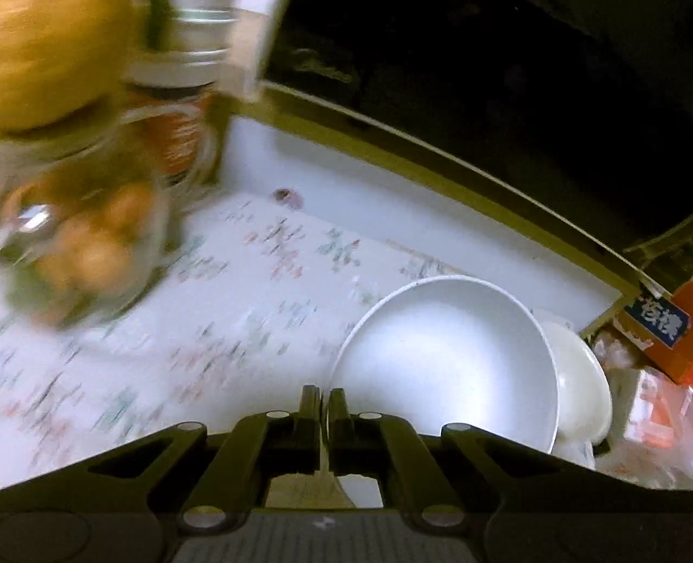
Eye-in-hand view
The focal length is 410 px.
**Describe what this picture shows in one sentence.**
A gripper reaches over a flower-patterned tabletop holding pale bowls, a clear container of roundish orange items and some packaging, with a dark panel behind them.

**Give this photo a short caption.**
Gripper above a cluttered floral tabletop

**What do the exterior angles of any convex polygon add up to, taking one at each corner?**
They always add up to 360 degrees.

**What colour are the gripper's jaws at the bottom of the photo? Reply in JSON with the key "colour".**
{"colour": "black"}

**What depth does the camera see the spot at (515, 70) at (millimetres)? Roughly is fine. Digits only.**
215

